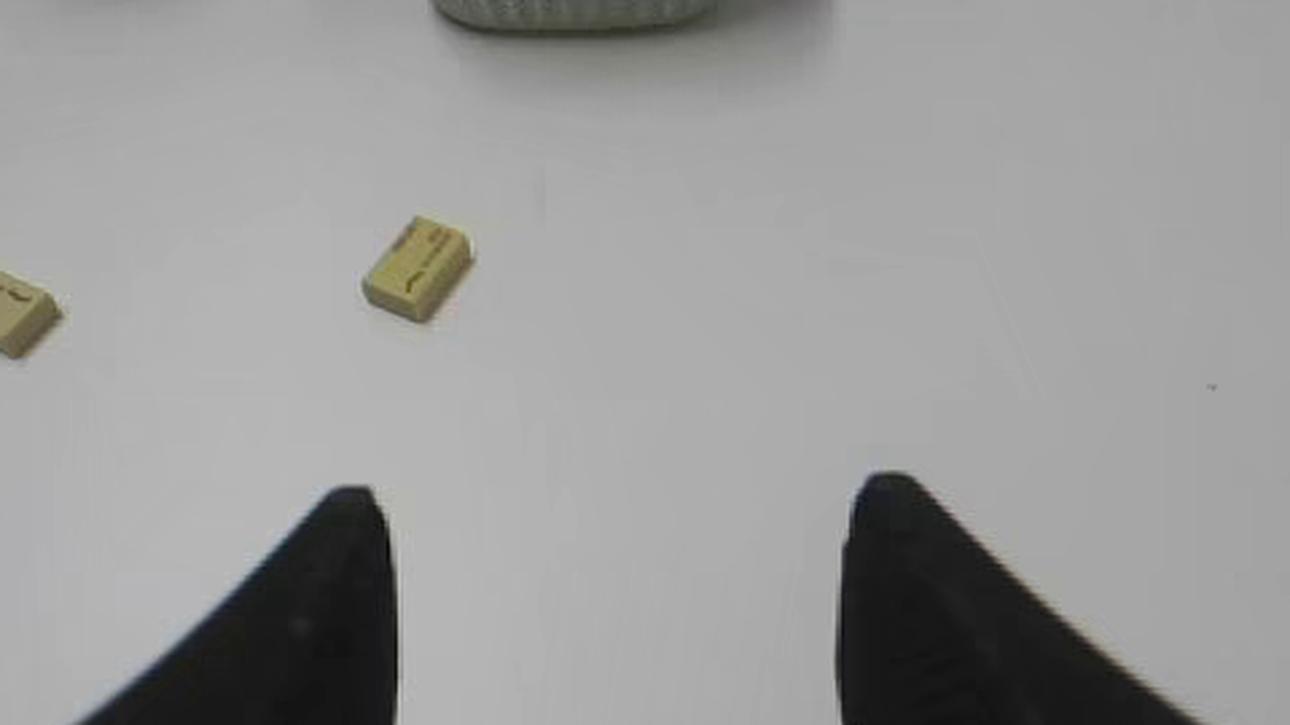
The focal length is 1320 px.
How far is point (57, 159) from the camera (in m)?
0.461
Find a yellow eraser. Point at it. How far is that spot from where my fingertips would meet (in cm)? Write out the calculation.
Where the fingertips would meet: at (624, 584), depth ≈ 12.1 cm
Yellow eraser: at (412, 277), depth ≈ 40.9 cm
Ahead = object depth − fingertip depth = 40.9 − 12.1 = 28.8 cm
Right of the fingertips ≈ -6.9 cm
Down from the fingertips ≈ -3.5 cm
Distance = √(ahead² + right² + down²) = √(28.8² + (-6.9)² + (-3.5)²) = 29.8 cm
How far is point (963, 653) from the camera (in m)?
0.088
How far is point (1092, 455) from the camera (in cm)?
37.4
